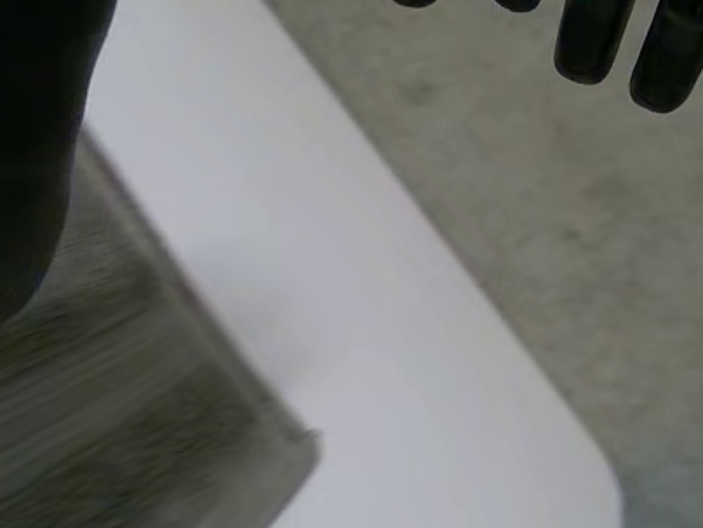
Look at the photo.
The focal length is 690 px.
Tell me how far into the scene the spot at pixel (568, 152) sits, measured from the camera. I need it in millimetres. -> About 632 millimetres from the camera.
distance from camera to the spot at pixel (648, 277), in millimetres? -> Maybe 636 millimetres.
Give the 3D distance separating the spot at pixel (682, 473) and the spot at pixel (369, 30). I need it in millimetres. -> That's roughly 542 millimetres.
Which of the spot at pixel (329, 53) and the spot at pixel (275, 514) is at the greater distance from the camera? -> The more distant is the spot at pixel (329, 53).
If you measured from the camera, would the spot at pixel (164, 234) or the spot at pixel (682, 473) be closer? -> Looks like the spot at pixel (164, 234).
the depth at the spot at pixel (369, 30), in millimetres? -> Roughly 670 millimetres.
Checking: how far is the spot at pixel (329, 53) from the spot at pixel (164, 234), in millimetres? -> Roughly 378 millimetres in a straight line.
